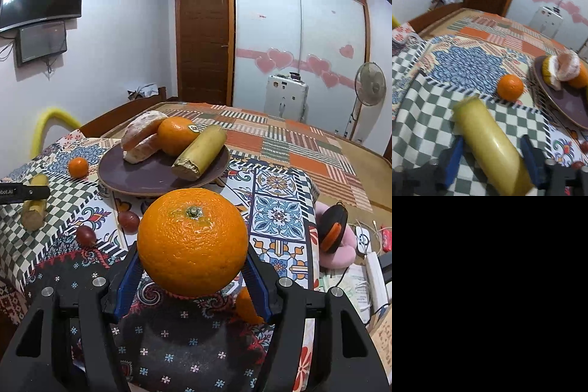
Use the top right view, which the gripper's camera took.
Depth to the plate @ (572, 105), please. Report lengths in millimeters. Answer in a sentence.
The plate @ (572, 105) appears at a camera distance of 208 mm.
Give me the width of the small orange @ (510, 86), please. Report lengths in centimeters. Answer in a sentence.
To fit around the small orange @ (510, 86), the fingers should spread 3.5 cm.
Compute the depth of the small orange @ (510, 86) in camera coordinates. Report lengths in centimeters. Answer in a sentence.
In camera coordinates, the small orange @ (510, 86) has a depth of 15.8 cm.
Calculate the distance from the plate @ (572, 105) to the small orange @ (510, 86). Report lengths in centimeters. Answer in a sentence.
The vector from the plate @ (572, 105) to the small orange @ (510, 86) has a length of 14.3 cm.
